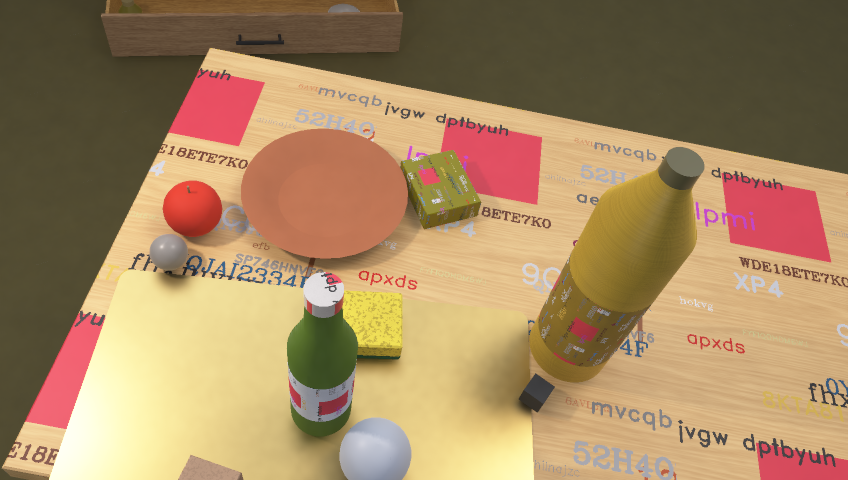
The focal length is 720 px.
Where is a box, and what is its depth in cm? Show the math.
Position in the image: (440, 189)
Edge pixels: (409, 196), (468, 180)
Size in pixels = sqrt((468 - 409)**2 + (196 - 180)**2) = 61 px
Real size ~ 7.6 cm
Depth = focal length * real size / size in pixels = 720 * 7.6 / 61 = 89.7 cm
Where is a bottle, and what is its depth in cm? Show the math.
Position in the image: (618, 268)
Edge pixels: (582, 232), (660, 292)
Size in pixels = sqrt((660 - 582)**2 + (292 - 232)**2) = 98 px
Real size ~ 8.6 cm
Depth = focal length * real size / size in pixels = 720 * 8.6 / 98 = 63.2 cm
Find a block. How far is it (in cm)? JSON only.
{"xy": [536, 392], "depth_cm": 73.6}
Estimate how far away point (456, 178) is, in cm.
88.1
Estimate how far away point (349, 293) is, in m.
0.769
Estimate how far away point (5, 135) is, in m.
1.743
